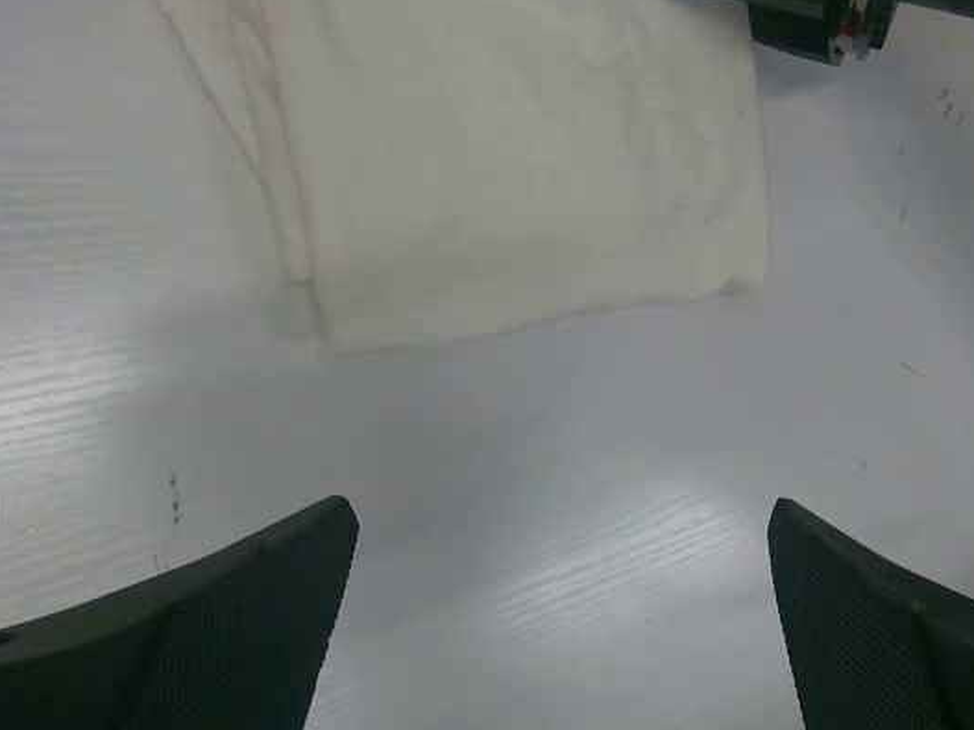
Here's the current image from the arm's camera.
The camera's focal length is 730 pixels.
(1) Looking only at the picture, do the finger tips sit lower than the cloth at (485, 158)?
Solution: Yes.
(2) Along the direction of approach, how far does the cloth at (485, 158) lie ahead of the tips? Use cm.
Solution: Ignoring sideways offset, the cloth at (485, 158) is ahead of the fingertips along the tool axis by 18.5 cm.
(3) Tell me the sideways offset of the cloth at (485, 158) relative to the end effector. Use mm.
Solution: With respect to the gripper tips, the lateral displacement of the cloth at (485, 158) is 36 mm to the left.
